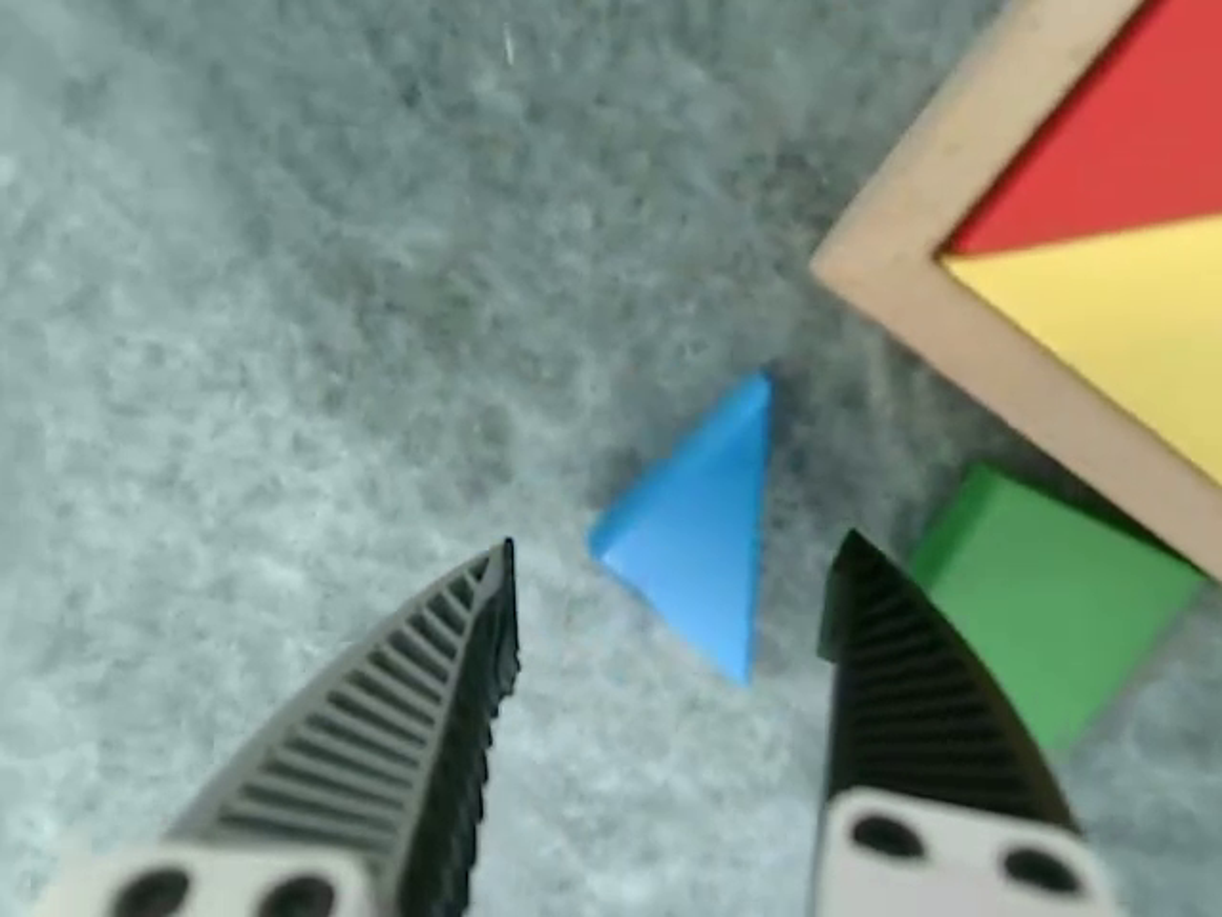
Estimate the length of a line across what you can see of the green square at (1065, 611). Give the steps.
Real size ≈ 3.7 cm
Opposite edges: (943, 508), (1134, 670)
Size in the image = sqrt((1134 - 943)^2 + (670 - 508)^2) = 250 px
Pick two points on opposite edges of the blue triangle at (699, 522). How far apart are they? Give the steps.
Real size ≈ 2.4 cm
Opposite edges: (602, 515), (760, 527)
Size in the image = sqrt((760 - 602)^2 + (527 - 515)^2) = 158 px
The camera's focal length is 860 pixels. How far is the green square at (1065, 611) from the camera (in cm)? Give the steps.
Depth = focal length * real size / size in the image = 860 * 3.7 / 250 = 12.7 cm
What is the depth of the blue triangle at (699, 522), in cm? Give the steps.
Depth = focal length * real size / size in the image = 860 * 2.4 / 158 = 13.1 cm
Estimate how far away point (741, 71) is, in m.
0.108
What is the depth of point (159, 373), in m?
0.125
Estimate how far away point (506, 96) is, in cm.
10.9
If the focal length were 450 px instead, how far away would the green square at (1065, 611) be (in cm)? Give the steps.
Depth = focal length * real size / size in the image = 450 * 3.7 / 250 = 6.7 cm
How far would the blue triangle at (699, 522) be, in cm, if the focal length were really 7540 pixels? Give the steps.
Depth = focal length * real size / size in the image = 7540 * 2.4 / 158 = 114.5 cm
